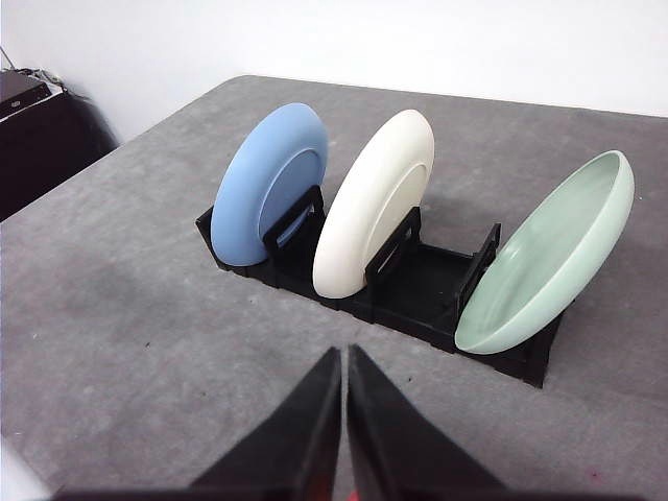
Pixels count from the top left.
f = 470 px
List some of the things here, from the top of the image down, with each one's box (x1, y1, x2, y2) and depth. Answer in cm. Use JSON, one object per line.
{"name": "black box", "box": [0, 70, 51, 119], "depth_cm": 156.0}
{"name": "blue plate", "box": [211, 103, 328, 266], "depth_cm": 47.8}
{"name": "white plate", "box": [313, 110, 434, 299], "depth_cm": 40.3}
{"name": "white plate", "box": [455, 151, 634, 354], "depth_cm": 43.9}

